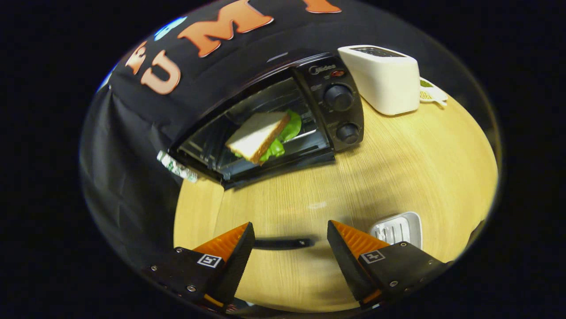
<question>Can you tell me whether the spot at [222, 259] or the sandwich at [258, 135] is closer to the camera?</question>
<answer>the spot at [222, 259]</answer>
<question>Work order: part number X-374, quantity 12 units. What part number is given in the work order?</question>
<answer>X-374</answer>
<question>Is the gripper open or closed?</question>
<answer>The gripper is open.</answer>
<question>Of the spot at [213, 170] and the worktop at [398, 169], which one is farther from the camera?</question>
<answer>the spot at [213, 170]</answer>
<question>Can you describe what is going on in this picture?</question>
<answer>A gripper with orange and black fingers is over a light wooden table, facing a small black oven with a sandwich in it, with a white appliance beside it and a dark cloth with orange letters behind.</answer>
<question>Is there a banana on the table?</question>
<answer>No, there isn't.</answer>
